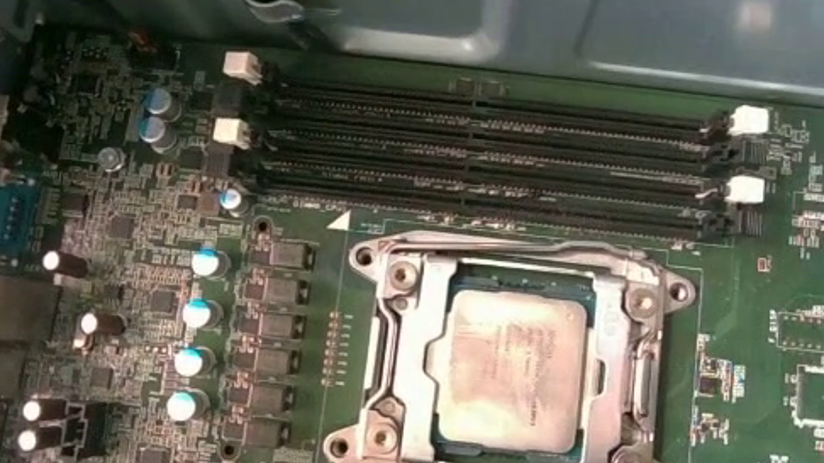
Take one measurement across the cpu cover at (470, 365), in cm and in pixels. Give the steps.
Real span ≈ 8.3 cm
Edge pixels: (369, 357), (658, 381)
Apparent span = sqrt((658 - 369)^2 + (381 - 357)^2) = 290 px
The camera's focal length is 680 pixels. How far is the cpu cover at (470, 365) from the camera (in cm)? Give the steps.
Distance from the camera = focal length * real span / apparent span = 680 * 8.3 / 290 = 19.5 cm
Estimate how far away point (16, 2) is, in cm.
16.7
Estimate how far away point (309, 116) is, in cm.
20.4
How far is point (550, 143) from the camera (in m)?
0.204
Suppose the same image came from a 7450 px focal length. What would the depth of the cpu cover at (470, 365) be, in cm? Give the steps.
Distance from the camera = focal length * real span / apparent span = 7450 * 8.3 / 290 = 213.2 cm
